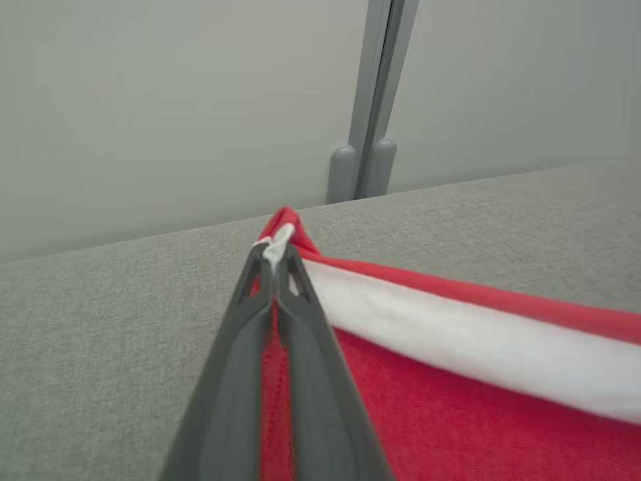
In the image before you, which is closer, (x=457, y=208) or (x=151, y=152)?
(x=457, y=208)

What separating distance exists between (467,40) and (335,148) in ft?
0.72

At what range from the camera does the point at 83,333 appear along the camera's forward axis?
173mm

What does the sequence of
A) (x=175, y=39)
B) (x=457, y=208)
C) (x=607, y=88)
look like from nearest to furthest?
1. (x=457, y=208)
2. (x=175, y=39)
3. (x=607, y=88)

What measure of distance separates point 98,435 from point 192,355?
0.05 metres

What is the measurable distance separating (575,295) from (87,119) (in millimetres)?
482

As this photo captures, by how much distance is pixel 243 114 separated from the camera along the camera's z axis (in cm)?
42.1

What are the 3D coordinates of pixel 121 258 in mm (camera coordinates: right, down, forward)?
(-137, 13, 213)

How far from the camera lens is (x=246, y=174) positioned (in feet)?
1.61

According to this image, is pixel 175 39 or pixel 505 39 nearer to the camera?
pixel 175 39

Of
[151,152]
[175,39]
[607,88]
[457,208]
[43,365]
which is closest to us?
[43,365]

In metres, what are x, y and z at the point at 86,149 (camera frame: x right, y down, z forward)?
(-0.286, -0.112, 0.368)

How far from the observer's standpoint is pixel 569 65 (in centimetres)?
50.5

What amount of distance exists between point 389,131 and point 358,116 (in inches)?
2.80

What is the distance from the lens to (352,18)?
377mm

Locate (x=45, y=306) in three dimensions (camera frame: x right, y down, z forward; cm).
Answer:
(-16.9, 4.1, 18.4)

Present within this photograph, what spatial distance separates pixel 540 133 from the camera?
596mm

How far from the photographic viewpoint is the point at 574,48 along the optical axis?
19.14 inches

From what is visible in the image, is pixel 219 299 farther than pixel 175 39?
No

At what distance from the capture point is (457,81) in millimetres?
483

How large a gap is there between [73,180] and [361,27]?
1.320 ft

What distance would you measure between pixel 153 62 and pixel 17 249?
0.31 metres

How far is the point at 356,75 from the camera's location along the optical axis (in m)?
0.43
